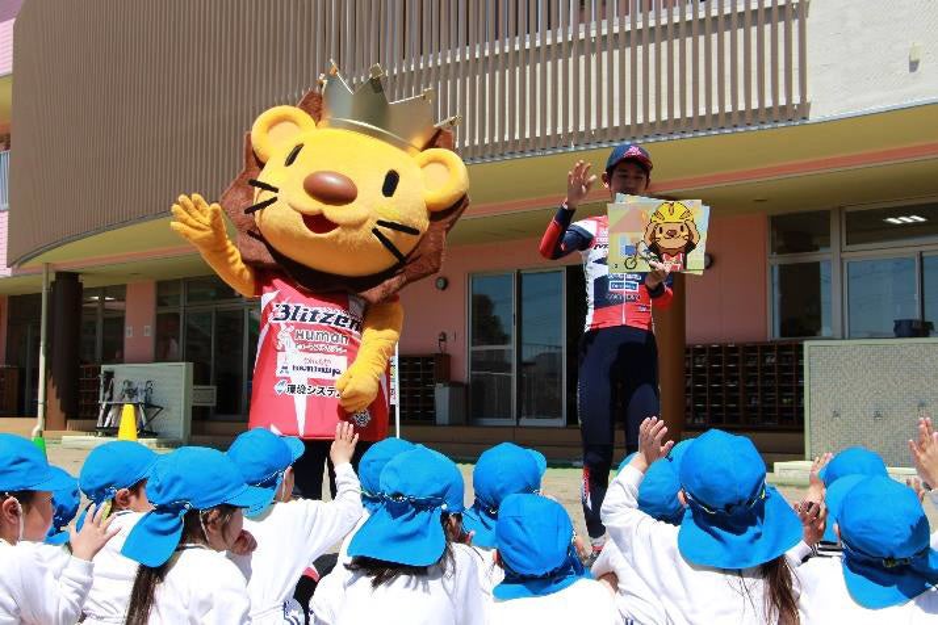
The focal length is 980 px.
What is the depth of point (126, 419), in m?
9.91
